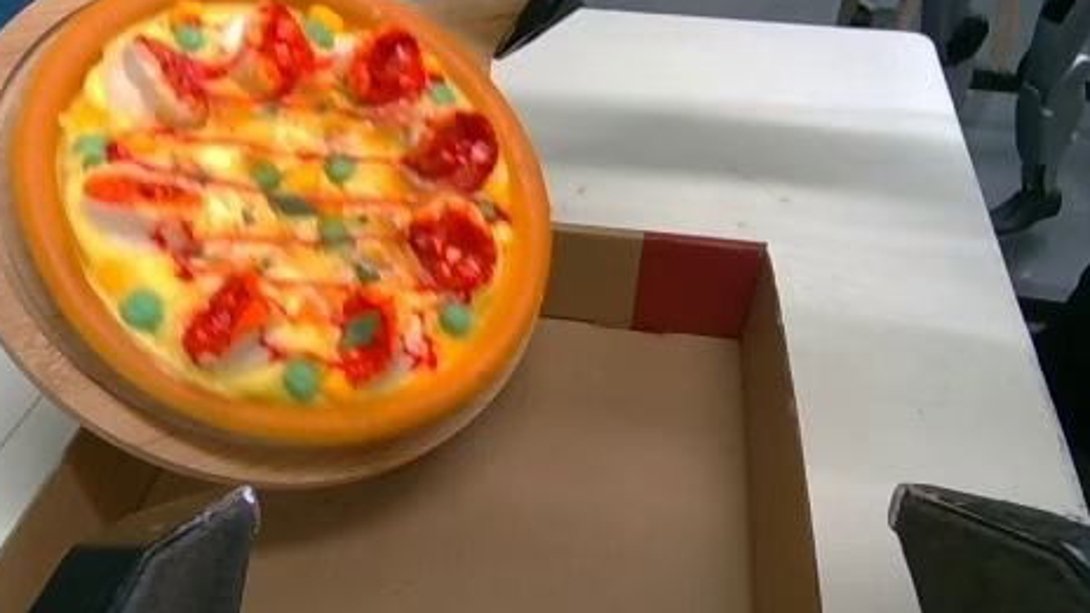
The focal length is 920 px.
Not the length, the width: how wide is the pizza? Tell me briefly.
139 millimeters or so.
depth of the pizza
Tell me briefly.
That's 288 millimeters.
